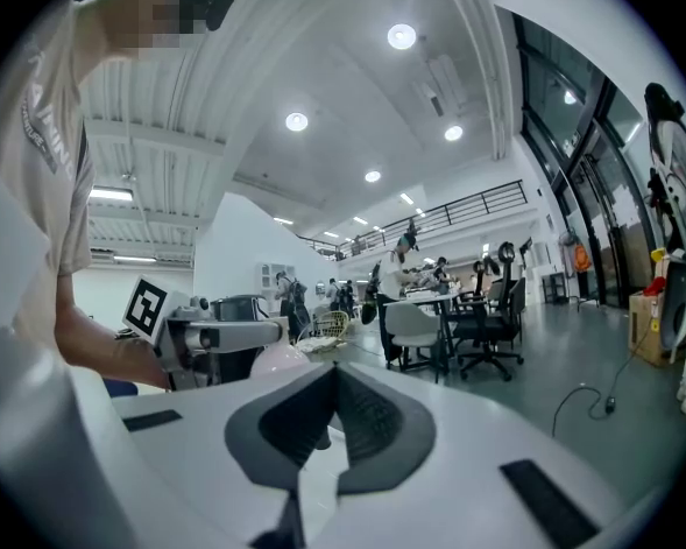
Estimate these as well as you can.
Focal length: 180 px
[request] Tell me if point 207,280 is farther away than point 423,181.
[reply] no
[request] Tell me how far into the scene point 432,181 sits, measured from the camera. [meters]
[reply] 5.54 meters
[request] what is distance between point 423,181 and point 432,181
[meters]
[reply] 0.36 meters
[request] What distance is point 464,224 from the camera at (meters)?
[reply] 4.65 meters
